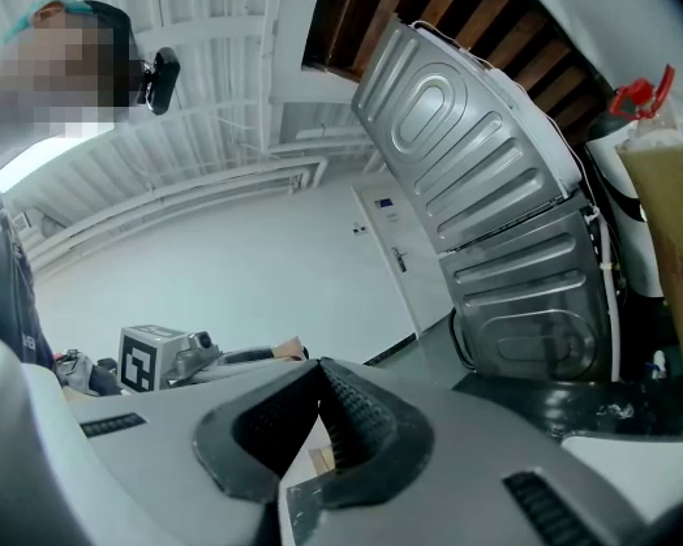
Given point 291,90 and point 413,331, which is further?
point 413,331

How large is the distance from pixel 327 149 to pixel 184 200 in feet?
5.276

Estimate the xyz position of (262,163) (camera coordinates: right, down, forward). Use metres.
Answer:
(-0.751, -1.060, 1.639)

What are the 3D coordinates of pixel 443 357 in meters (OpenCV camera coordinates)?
(0.919, 0.760, 1.622)

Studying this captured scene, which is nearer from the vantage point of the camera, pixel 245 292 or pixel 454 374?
pixel 454 374

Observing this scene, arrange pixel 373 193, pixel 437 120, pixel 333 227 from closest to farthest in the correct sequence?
pixel 437 120
pixel 333 227
pixel 373 193

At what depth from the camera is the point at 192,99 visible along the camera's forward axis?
90.5 cm

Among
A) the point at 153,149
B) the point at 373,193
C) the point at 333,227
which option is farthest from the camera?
the point at 373,193

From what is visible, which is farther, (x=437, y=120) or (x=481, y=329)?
(x=481, y=329)

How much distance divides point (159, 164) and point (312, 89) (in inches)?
61.29

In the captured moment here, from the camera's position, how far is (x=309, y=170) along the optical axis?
1.998 m

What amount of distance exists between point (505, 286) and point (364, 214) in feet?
6.845

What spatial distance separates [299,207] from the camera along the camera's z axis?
7.101ft

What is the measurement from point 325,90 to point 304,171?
2.939 feet

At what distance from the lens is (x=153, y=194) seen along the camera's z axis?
121.9 centimetres

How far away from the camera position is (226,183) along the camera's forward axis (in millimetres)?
1632

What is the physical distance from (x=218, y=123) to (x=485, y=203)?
6.465 ft

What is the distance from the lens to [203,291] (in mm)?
1640

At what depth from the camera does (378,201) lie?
101.85 inches

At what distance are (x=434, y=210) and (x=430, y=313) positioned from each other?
2.116m

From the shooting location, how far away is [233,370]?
169mm

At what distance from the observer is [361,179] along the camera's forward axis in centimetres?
258.7

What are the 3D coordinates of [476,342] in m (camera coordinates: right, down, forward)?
(0.521, 0.269, 0.675)
